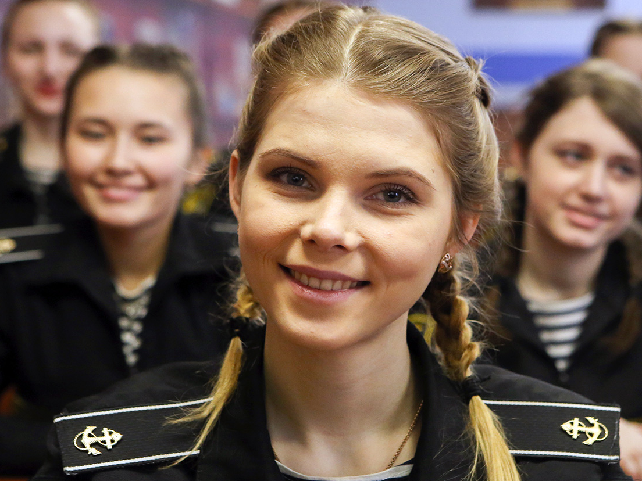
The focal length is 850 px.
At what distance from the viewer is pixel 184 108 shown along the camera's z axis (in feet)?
7.51

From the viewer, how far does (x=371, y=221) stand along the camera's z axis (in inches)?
46.7

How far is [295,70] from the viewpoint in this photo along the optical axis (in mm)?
1289

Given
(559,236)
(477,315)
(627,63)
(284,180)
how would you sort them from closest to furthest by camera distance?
(284,180) < (477,315) < (559,236) < (627,63)

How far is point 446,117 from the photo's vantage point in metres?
1.27

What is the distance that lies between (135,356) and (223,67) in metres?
2.15

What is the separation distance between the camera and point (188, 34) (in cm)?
379

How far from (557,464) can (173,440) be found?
61 centimetres

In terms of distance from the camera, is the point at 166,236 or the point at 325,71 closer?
the point at 325,71

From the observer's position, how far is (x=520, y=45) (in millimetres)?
4077

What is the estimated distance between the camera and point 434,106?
4.09ft

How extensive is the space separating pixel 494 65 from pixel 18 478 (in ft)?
9.45

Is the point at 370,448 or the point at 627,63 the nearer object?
the point at 370,448

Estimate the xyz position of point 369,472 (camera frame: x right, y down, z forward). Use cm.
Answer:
(8, 37, 134)

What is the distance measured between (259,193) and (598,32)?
7.69 ft

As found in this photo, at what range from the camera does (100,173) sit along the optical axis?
85.5 inches

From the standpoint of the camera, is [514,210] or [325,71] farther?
[514,210]

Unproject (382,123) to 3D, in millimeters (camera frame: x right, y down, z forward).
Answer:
(86, -165, 1191)

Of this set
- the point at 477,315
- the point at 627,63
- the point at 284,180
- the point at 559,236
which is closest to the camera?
the point at 284,180

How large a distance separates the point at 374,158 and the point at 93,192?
47.8 inches

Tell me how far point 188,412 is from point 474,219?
558 millimetres

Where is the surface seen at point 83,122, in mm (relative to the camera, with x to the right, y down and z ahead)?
(-607, -302, 2177)

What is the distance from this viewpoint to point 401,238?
1195mm
